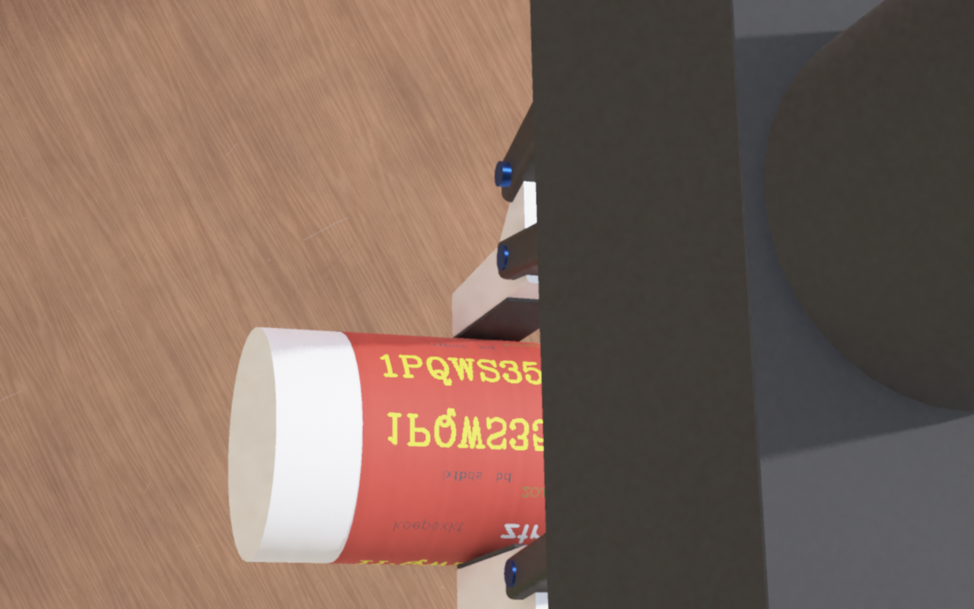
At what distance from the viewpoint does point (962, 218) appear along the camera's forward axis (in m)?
0.165

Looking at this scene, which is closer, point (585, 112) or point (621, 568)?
point (621, 568)

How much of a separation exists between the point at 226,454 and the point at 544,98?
1084 mm

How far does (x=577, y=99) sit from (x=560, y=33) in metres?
0.013

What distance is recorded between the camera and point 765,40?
20.3 centimetres

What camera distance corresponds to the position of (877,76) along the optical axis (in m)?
0.175

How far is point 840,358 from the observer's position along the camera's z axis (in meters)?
0.197

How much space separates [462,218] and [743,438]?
1126 millimetres

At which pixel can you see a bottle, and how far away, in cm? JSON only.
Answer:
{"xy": [384, 447], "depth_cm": 31.7}

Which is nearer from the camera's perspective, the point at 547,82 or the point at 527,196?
the point at 547,82

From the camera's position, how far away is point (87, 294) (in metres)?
1.316

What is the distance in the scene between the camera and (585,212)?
0.241 metres

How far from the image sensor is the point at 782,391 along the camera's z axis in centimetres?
19.3

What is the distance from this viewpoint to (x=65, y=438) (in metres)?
1.316

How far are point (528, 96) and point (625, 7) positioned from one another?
109.0cm

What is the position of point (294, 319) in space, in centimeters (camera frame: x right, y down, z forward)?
(-13.8, 1.1, 131.6)

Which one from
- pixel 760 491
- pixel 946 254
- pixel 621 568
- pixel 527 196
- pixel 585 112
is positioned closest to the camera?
pixel 946 254

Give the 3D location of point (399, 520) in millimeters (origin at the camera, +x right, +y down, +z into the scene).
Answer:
(-15, 38, 321)
